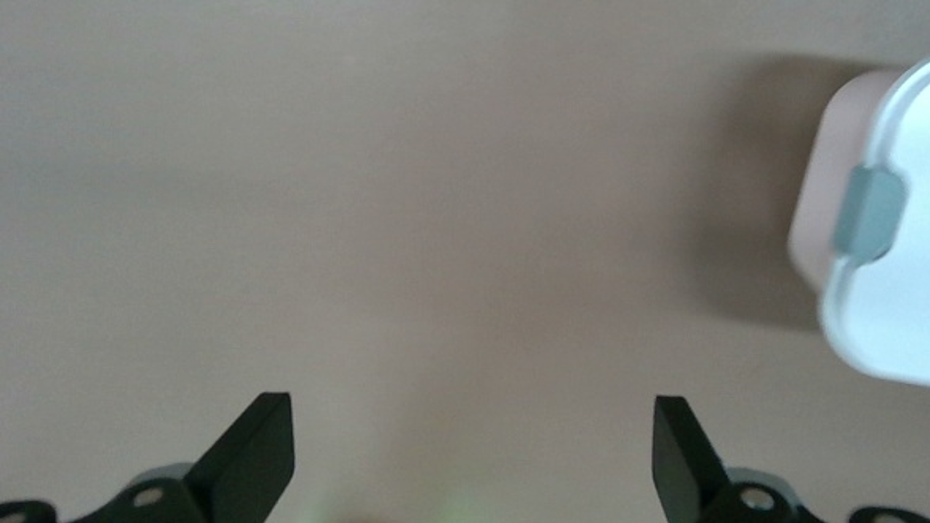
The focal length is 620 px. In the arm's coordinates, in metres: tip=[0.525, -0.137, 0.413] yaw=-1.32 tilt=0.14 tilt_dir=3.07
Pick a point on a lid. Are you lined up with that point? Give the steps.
Lid: at (919, 288)
Where the gripper would land: (519, 165)
Error right in the image ≈ 0.283 m
Error up in the image ≈ -0.066 m
Image right, in the arm's axes = (cos(yaw), sin(yaw)) = (cos(-1.32), sin(-1.32)) = (0.248, -0.969)
Image up, in the arm's axes = (-sin(yaw), cos(yaw)) = (0.969, 0.248)
Move = error right · image right + error up · image up = 0.283 · (0.248, -0.969) + (-0.066) · (0.969, 0.248) = (0.006, -0.291) m
Target = tip + move = (0.525, -0.137) + (0.006, -0.291) = (0.531, -0.428) m
Distance to move = √(0.006² + (-0.291)²) = 0.291 m
Lined up (within 0.02 m)? 0.291 ≥ 0.02, so no
